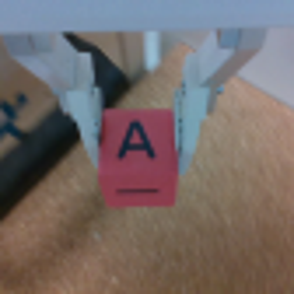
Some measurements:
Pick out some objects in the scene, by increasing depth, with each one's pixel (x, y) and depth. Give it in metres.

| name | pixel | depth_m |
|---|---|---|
| black strip | [54, 138] | 0.379 |
| black strip | [110, 78] | 0.387 |

